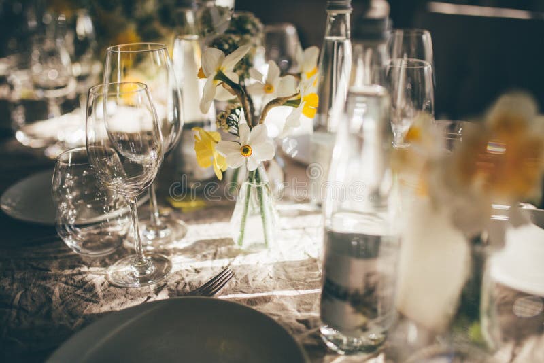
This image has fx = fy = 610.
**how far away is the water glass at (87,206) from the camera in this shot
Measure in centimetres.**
63.4 centimetres

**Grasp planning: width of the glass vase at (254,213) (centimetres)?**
4.4 centimetres

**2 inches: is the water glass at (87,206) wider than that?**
Yes

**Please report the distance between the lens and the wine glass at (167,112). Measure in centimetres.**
65.6 centimetres

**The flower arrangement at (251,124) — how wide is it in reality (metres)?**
0.112 metres

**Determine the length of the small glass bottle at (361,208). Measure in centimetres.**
26.8 centimetres

